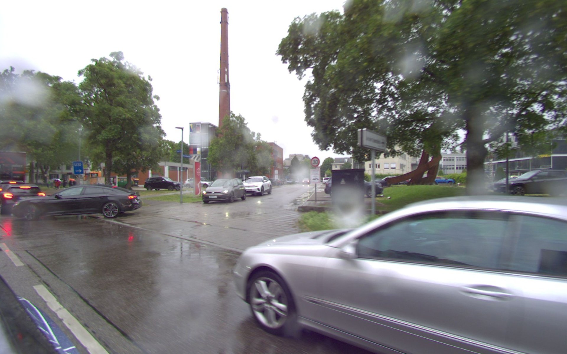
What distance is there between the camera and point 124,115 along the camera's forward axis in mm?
15643

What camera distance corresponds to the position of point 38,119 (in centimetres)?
4099

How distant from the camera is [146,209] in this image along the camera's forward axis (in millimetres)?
15615

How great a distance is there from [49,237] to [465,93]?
11.0 meters

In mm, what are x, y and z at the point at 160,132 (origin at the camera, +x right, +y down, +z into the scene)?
(-7235, -2550, 17970)

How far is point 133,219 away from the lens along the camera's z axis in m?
11.9

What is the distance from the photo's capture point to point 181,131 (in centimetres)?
1822

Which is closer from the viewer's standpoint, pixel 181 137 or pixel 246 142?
pixel 181 137

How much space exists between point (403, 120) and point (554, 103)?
19.9ft

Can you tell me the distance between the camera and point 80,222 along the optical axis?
11623 millimetres

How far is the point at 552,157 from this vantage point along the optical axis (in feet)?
247

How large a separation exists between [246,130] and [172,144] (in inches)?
334

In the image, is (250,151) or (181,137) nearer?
(181,137)

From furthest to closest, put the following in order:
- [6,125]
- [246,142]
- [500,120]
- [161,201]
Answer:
[6,125] → [246,142] → [161,201] → [500,120]

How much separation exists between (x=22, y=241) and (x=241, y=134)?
26.3m

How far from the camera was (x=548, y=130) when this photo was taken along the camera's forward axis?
43.5 feet

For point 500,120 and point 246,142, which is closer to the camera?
point 500,120

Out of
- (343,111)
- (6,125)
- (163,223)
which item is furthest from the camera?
(6,125)

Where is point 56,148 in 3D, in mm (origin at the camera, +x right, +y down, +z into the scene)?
(-29182, -3495, 38584)

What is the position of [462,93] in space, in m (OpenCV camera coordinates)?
(3.70, -1.62, 5.94)

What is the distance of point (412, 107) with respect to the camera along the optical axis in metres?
13.1

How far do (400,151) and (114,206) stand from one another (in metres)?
13.3

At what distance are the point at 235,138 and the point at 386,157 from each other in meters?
21.3
